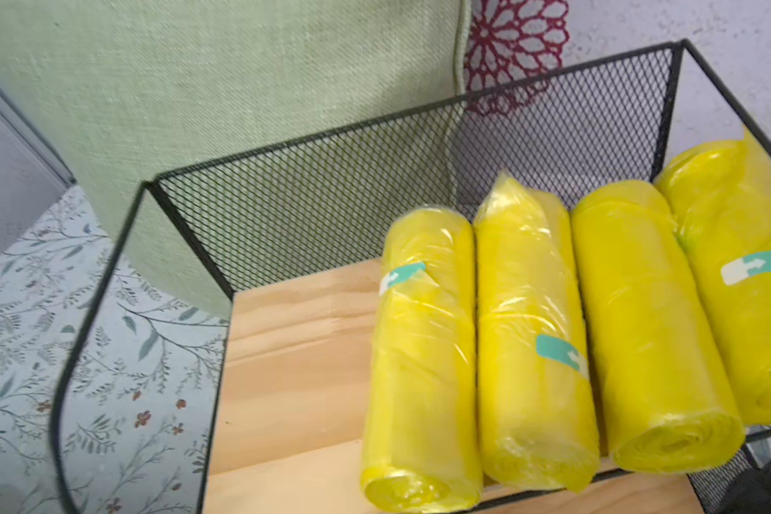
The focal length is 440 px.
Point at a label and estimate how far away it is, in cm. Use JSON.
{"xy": [406, 271], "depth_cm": 21.4}
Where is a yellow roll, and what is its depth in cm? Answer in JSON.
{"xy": [420, 449], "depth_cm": 16.5}
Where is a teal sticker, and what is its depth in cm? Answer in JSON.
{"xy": [758, 263], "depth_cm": 18.4}
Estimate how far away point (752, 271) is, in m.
0.183
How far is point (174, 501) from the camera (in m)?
0.396
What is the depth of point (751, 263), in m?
0.185
